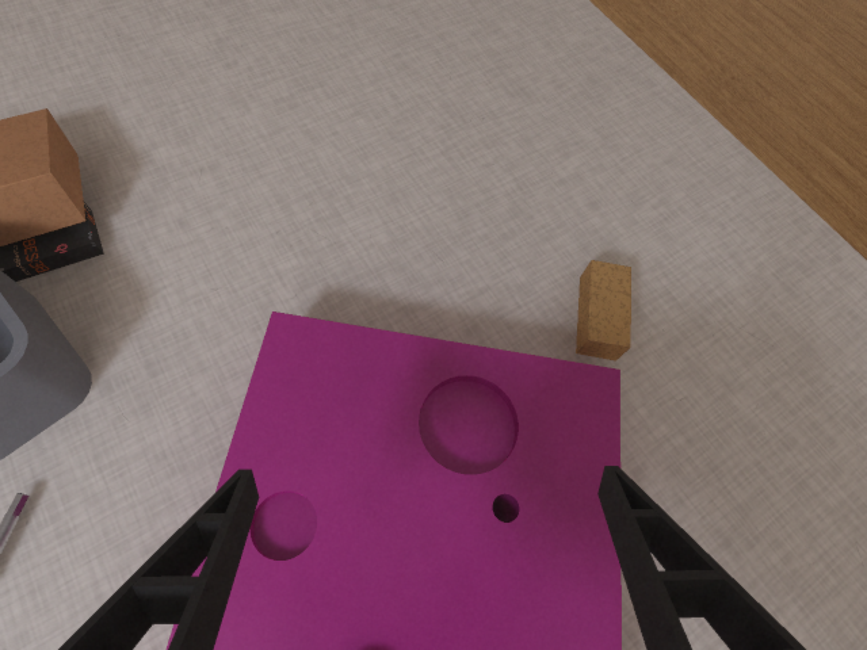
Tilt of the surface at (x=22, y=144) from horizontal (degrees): 14
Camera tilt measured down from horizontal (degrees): 65
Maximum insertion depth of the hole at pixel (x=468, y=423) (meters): 0.009
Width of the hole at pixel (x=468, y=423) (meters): 0.049
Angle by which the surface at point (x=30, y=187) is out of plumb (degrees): 16
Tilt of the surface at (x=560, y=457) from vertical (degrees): 90
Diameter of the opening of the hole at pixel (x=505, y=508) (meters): 0.013
